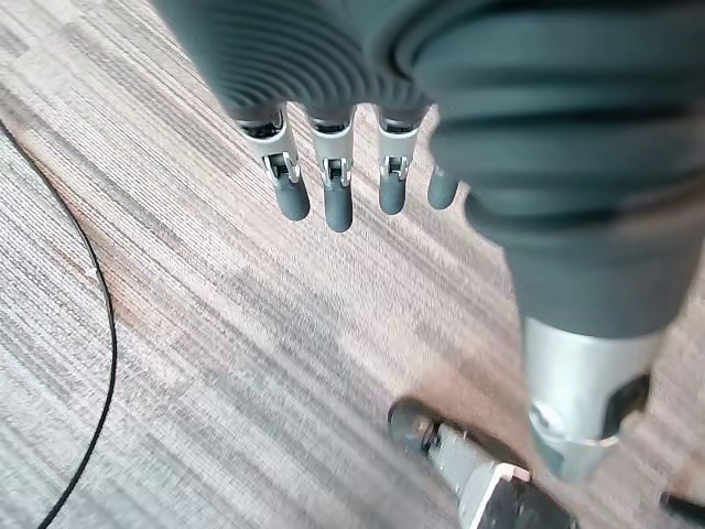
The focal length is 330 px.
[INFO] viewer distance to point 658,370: 470 mm.
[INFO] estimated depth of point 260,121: 97 mm.
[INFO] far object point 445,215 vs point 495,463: Point 445,215.
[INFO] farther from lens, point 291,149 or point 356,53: Point 291,149.
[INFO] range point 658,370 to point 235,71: 628 mm.
